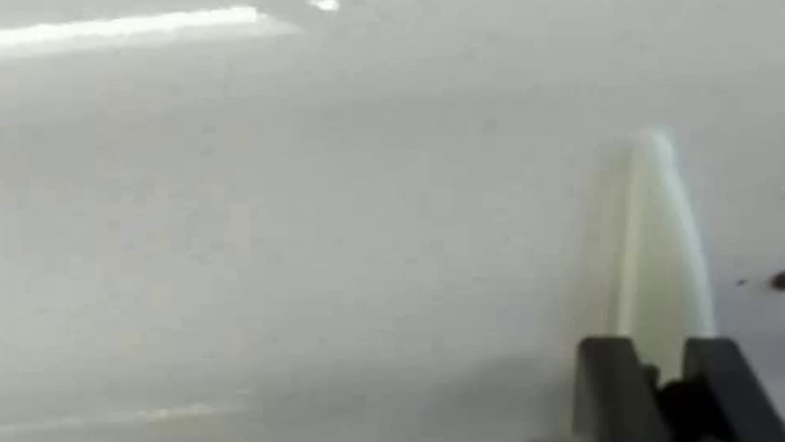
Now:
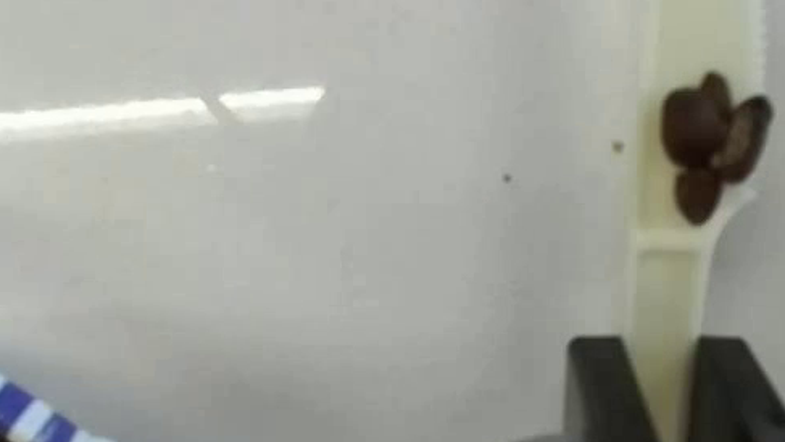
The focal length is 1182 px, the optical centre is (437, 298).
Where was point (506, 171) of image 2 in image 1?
out of view
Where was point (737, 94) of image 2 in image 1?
out of view
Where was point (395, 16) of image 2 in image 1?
[355, 400]
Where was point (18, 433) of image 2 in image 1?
out of view
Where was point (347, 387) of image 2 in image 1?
out of view
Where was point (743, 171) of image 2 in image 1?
out of view
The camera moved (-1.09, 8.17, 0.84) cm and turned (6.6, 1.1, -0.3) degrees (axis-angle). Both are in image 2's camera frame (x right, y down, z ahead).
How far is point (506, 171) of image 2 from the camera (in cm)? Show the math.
Same point in image 1: out of view, so can't triangulate
Depth ≈ 18.8 cm
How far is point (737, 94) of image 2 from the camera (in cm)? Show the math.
Same point in image 1: out of view, so can't triangulate
Depth ≈ 15.6 cm
